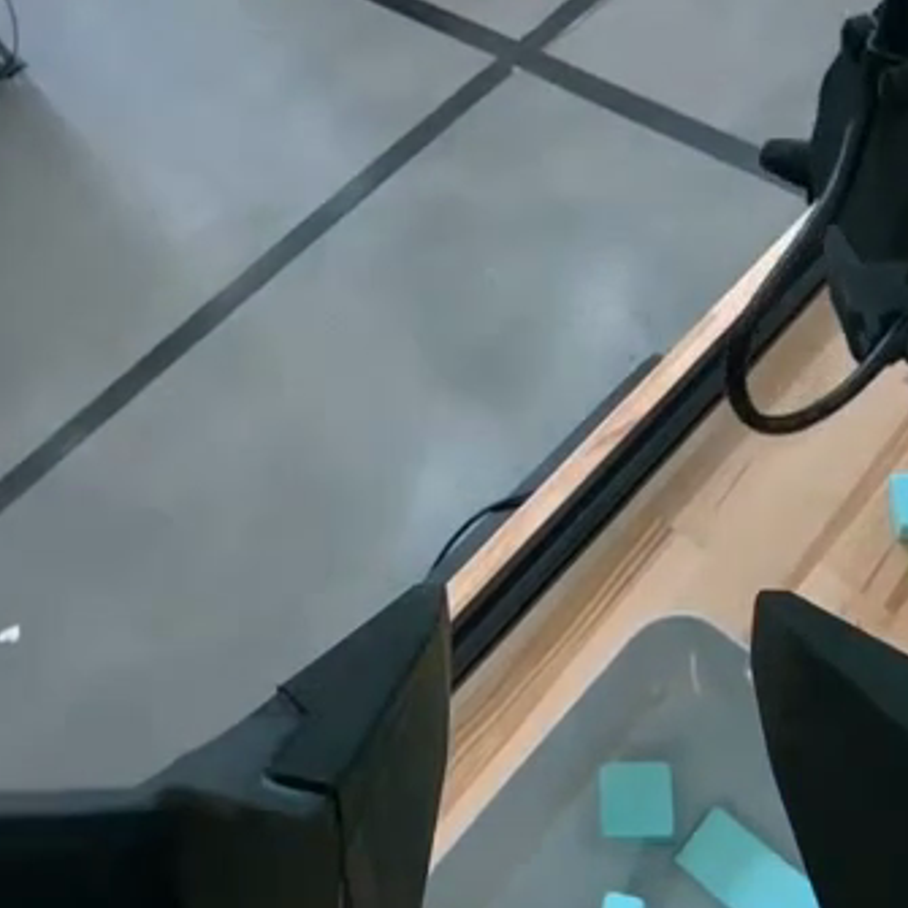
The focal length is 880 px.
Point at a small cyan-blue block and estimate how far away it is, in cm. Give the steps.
Position in the image: (635, 784)
Edge pixels: (636, 762), (636, 838)
Span in pixels = 838 - 762 = 76 px
Actual span ≈ 3.0 cm
Depth = focal length × actual span / span in pixels = 880 × 3.0 / 76 = 34.7 cm
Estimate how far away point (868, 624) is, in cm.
41.8
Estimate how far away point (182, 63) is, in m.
2.343
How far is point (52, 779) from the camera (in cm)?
139.7
